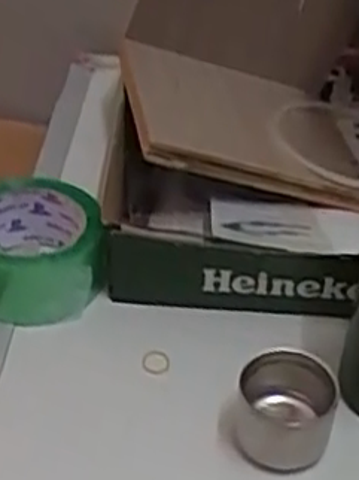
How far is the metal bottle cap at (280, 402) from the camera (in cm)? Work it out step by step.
Endpoints: (286, 347), (286, 472)
Real size ~ 7.8 cm
Apparent size = 472 - 347 = 125 px
Focal length ~ 900 px
Distance from the camera = focal length * real size / apparent size = 900 * 7.8 / 125 = 56.2 cm
